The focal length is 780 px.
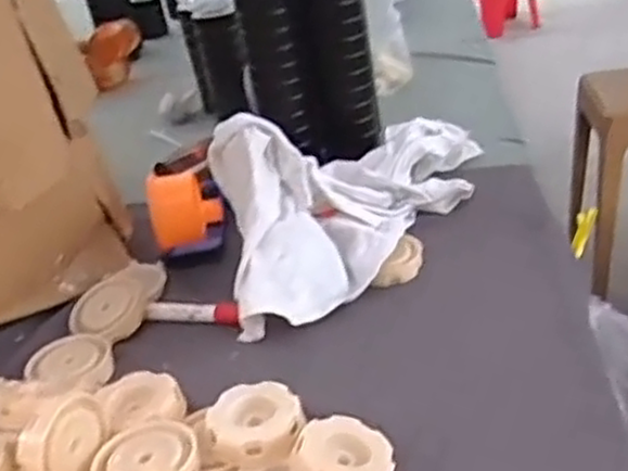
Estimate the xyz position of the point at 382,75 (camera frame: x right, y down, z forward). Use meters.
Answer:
(0.102, -0.230, 1.145)

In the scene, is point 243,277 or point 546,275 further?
point 546,275

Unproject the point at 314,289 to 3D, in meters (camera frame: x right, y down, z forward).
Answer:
(0.001, 0.047, 0.674)

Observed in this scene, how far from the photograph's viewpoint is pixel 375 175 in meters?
0.822

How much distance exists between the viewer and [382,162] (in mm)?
839

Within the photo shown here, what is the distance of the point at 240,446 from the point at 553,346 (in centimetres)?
26.9

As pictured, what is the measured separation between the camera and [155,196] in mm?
788

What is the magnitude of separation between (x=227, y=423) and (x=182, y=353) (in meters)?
0.158

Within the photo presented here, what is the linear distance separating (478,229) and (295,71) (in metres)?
0.293

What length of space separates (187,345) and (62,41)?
307 millimetres

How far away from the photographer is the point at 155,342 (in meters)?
0.692

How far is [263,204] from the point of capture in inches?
24.17

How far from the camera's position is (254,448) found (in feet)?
1.687

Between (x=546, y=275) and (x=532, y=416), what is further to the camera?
(x=546, y=275)

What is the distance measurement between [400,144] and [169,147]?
1.259ft

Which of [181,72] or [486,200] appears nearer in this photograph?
[486,200]

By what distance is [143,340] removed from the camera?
27.31 inches

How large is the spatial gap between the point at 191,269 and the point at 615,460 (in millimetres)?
444

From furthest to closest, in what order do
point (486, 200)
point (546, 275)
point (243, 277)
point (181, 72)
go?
1. point (181, 72)
2. point (486, 200)
3. point (546, 275)
4. point (243, 277)

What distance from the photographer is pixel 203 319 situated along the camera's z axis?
2.295 feet

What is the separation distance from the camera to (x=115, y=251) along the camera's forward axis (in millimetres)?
795

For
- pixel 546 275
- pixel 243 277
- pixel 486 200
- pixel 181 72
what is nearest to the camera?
pixel 243 277

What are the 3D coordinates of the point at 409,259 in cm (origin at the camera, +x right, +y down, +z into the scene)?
(9.0, 2.3, 71.9)
